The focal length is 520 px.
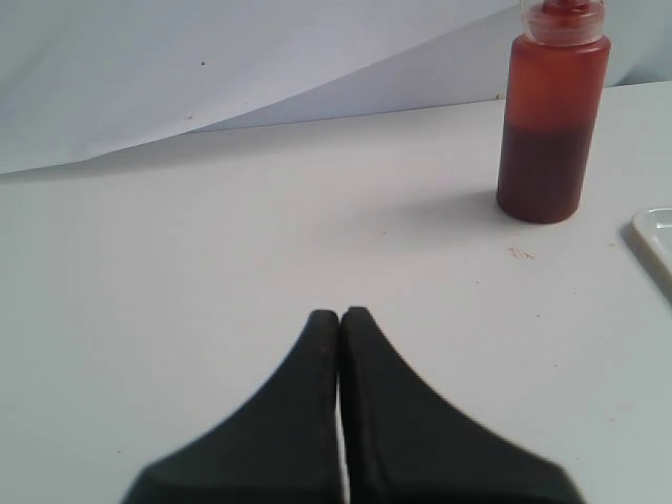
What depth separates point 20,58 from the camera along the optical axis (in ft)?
1.880

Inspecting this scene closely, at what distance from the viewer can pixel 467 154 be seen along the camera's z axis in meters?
0.564

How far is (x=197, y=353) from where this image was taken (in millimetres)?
357

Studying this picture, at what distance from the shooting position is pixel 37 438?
12.31 inches

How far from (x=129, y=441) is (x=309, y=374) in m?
0.262

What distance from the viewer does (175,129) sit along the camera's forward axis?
630 millimetres

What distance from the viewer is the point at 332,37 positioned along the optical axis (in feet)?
1.954

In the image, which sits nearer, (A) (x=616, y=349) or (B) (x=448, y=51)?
(A) (x=616, y=349)

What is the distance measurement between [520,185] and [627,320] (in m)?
0.143

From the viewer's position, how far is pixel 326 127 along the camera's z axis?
2.161 ft

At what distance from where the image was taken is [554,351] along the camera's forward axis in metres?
0.333

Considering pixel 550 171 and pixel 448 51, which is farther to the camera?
pixel 448 51

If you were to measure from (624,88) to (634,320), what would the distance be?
1.443ft

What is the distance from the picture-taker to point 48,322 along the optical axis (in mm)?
397

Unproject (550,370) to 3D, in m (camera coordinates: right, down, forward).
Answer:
(0.133, 0.087, 0.320)

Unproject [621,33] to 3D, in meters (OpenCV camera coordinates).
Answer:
(0.371, -0.253, 0.675)

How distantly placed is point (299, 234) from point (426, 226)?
0.373ft

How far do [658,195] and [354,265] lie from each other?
0.925 feet

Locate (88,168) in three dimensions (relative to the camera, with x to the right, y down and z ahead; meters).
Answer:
(-0.291, -0.071, 0.617)

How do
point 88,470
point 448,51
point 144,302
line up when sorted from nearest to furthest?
point 88,470
point 144,302
point 448,51

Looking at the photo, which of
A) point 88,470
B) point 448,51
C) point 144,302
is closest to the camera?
point 88,470

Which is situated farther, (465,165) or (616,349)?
(465,165)

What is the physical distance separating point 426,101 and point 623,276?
0.374m
